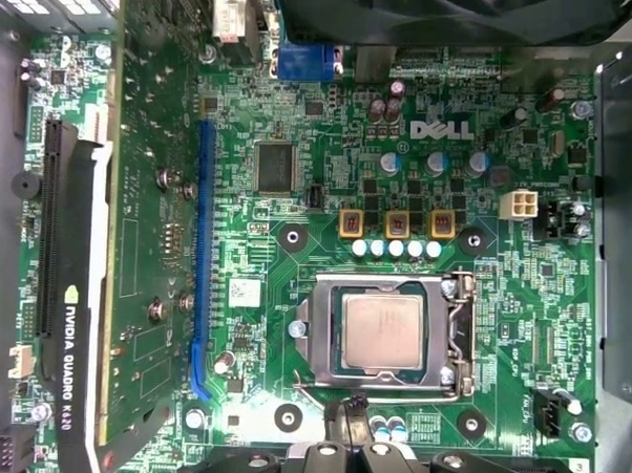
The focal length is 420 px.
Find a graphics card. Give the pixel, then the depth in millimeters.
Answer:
[72, 302], 106 millimeters

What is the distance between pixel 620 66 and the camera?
0.171 meters

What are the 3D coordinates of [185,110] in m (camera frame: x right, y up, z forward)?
(-0.047, 0.046, 0.151)

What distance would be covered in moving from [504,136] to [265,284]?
0.388 feet

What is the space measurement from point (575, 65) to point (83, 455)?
215 millimetres

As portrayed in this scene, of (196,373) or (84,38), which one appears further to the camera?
(84,38)

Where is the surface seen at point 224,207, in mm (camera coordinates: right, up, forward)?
(-39, 12, 178)

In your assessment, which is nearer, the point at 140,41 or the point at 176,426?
the point at 140,41

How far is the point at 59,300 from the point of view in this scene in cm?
10.6

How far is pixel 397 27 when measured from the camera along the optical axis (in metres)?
0.124

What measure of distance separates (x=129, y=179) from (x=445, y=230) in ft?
0.387

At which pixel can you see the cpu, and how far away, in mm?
[381, 332], 167 mm

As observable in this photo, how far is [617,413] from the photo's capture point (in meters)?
0.174

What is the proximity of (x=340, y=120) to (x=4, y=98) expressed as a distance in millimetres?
145

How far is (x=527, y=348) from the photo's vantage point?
16.9 cm

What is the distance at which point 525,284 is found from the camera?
0.560ft

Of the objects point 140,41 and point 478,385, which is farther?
point 478,385

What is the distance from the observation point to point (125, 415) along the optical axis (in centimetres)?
11.2

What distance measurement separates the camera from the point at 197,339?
0.163 meters

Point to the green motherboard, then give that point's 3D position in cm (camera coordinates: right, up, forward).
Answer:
[329,199], at (0.6, 1.5, 17.6)
